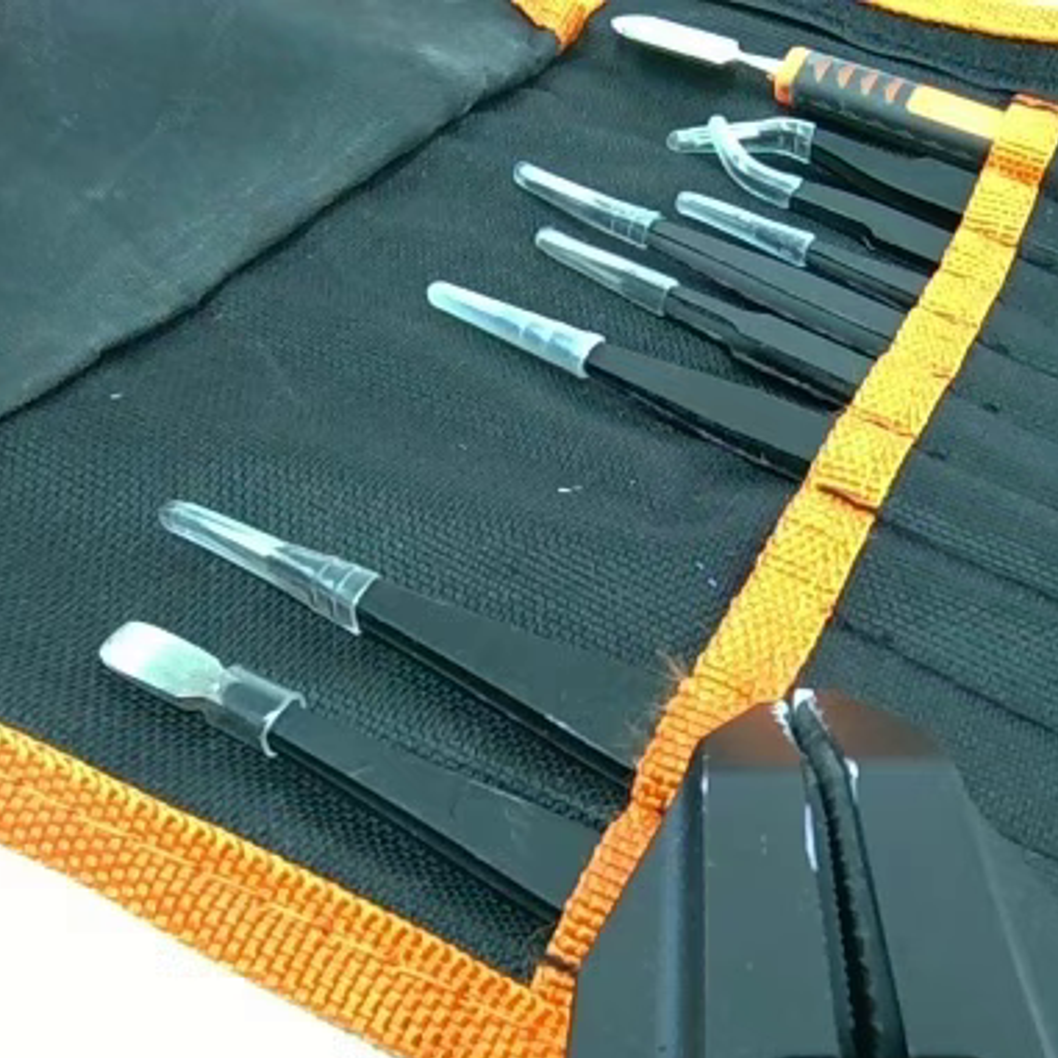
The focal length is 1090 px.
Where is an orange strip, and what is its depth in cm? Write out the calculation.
Location: (773, 626)
Opposite edges: (782, 517), (856, 560)
Apparent size = sqrt((856 - 782)**2 + (560 - 517)**2) = 86 px
Physical size ~ 1.0 cm
Depth = focal length * physical size / apparent size = 1090 * 1.0 / 86 = 12.7 cm
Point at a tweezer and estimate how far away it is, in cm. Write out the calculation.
Location: (506, 840)
Opposite edges: (101, 656), (575, 876)
Apparent size = sqrt((575 - 101)**2 + (876 - 656)**2) = 523 px
Physical size ~ 5.4 cm
Depth = focal length * physical size / apparent size = 1090 * 5.4 / 523 = 11.3 cm
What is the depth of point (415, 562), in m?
0.123
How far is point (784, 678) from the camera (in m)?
0.117
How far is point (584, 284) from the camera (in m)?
0.161
